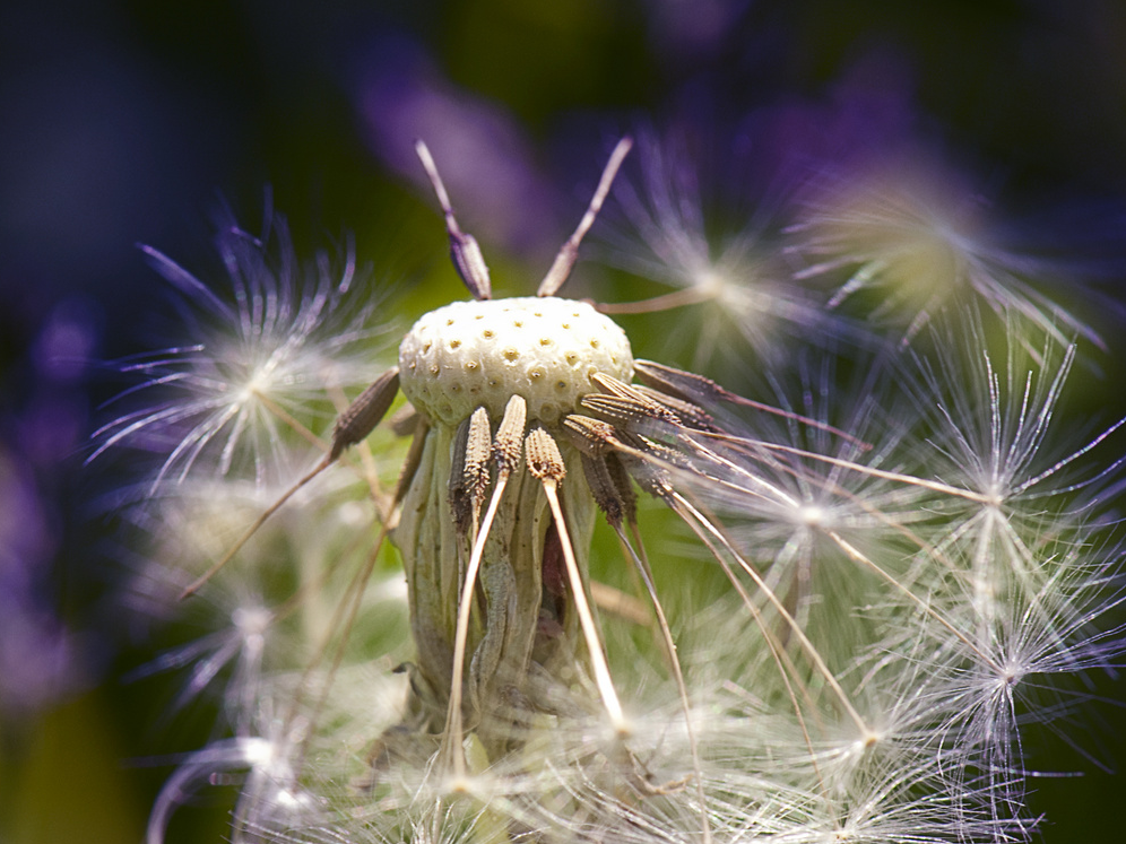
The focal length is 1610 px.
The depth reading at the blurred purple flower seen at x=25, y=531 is 82 mm.
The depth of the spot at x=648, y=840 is 64 mm.
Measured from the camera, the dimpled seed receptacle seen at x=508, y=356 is 60 mm away.
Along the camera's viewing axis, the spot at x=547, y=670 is 64 mm out.
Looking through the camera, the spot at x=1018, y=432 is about 70 mm away.
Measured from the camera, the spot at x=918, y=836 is 66 mm away.
